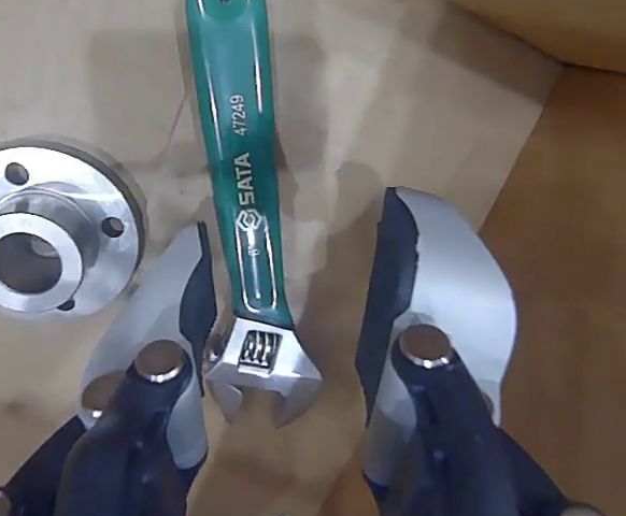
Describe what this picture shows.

An adjustable wrench and a round metal flange lie on a pale brown surface, with two gripper jaws reaching in from the bottom.

depth from camera for point (422,230)
Tell me briefly.

It's 10.7 centimetres away.

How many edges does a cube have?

A cube has 12 edges.

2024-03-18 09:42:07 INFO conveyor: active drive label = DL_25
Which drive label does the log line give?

DL_25

Estimate the real-world distance between point (404,115) and point (51,427). Tell me briefly.

Just about 16.5 centimetres.

how far the green-handled adjustable wrench at (239,160) from the round metal flange at (36,242)
Tell me briefly.

Estimated: 6.2 centimetres.

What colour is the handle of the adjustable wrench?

The wrench's handle is green.

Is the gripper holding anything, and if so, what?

No, it isn't holding anything.

